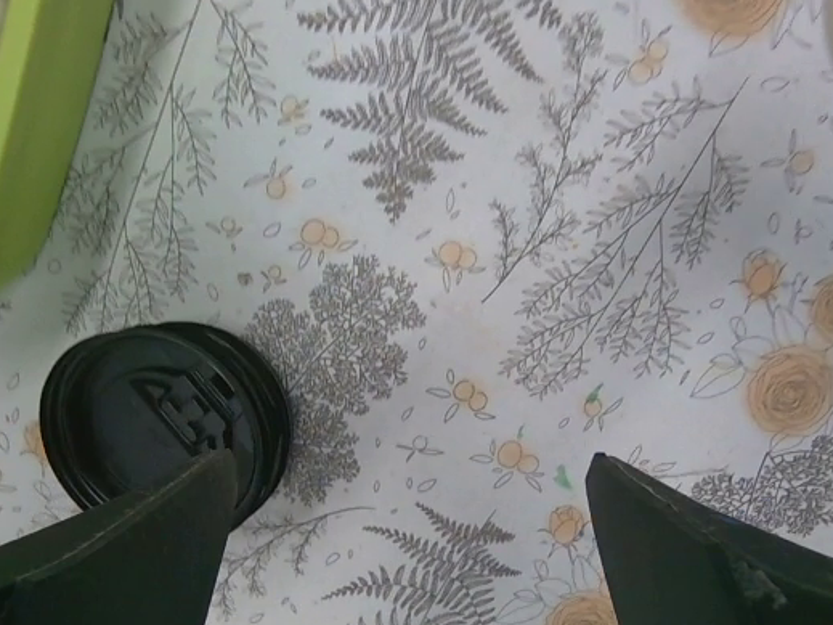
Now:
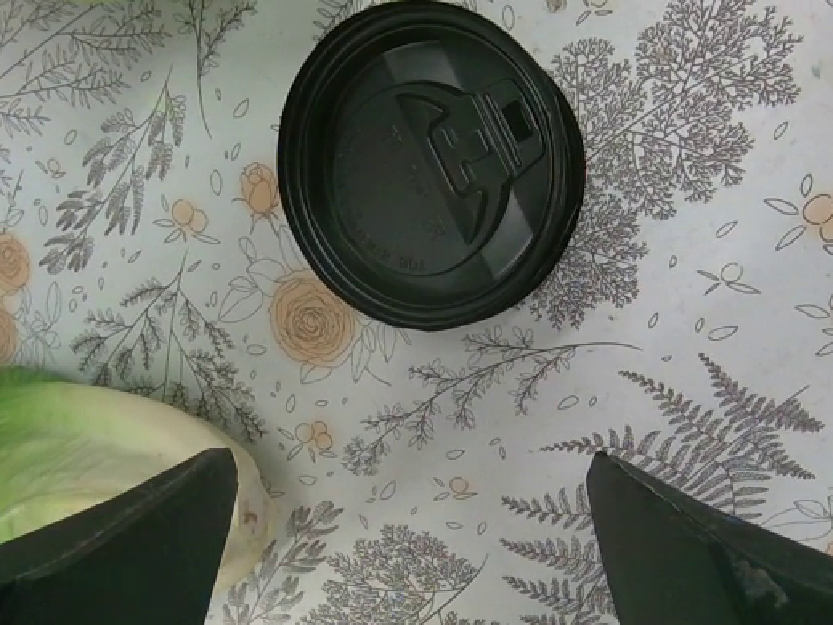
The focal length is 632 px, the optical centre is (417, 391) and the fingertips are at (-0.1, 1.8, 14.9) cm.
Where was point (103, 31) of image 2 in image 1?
out of view
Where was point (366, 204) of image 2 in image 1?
[127, 458]
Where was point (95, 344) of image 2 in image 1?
out of view
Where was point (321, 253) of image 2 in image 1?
[95, 498]
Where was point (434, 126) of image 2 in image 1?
[161, 400]
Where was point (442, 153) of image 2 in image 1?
[172, 418]
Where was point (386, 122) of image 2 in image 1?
[126, 400]
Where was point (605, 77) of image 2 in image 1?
[294, 324]
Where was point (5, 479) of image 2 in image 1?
out of view
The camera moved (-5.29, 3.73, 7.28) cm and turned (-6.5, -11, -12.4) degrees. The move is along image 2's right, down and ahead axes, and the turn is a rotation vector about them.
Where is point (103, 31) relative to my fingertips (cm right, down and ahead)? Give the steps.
Match in image 1: out of view, so can't triangulate
Depth ≈ 25.3 cm
Right of the camera ≈ -12.8 cm
Down from the camera ≈ -14.6 cm
From the fingertips = (right, down, depth) - fingertips = (-12.8, -14.6, 25.3) - (-0.1, 1.8, 14.9) = (-12.7, -16.4, 10.4) cm
Between the fingers? no
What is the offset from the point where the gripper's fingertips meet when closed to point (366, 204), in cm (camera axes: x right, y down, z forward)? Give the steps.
Match in image 1: (127, 458)
Lens distortion: small
With the camera's turn undone = (127, 458) rotated by (6.5, 11, 12.4) degrees = (263, 337)
Disparity in y = 337 - 204 = 133 px
Pixels from centre = 337 - 391 = -54 px
Depth = (focal length * move down - pixels from centre * move ahead) / disparity = (632 * 3.73 - (-54) * 7.28) / 133 = (2357.36 - (-393.12)) / 133 = 2750.48 / 133 = 20.7 cm
Right of the camera = (x - centre x) * depth / focal length = (366 - 417) * 20.7 / 632 = -1.7 cm
Down from the camera = (y - centre y) * depth / focal length = (204 - 391) * 20.7 / 632 = -6.1 cm
From the fingertips = (right, down, depth) - fingertips = (-1.7, -6.1, 20.7) - (-0.1, 1.8, 14.9) = (-1.6, -7.9, 5.8) cm
Between the fingers? no
